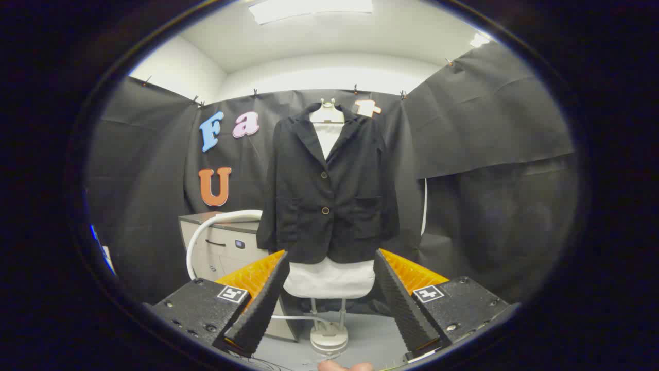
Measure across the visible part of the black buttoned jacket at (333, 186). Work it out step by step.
Physical size ≈ 45.2 cm
Endpoints: (266, 176), (396, 197)
Apparent size = √((396 - 266)² + (197 - 176)²) = 132 px
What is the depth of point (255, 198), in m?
0.973
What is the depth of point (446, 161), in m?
0.693
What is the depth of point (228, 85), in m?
1.270
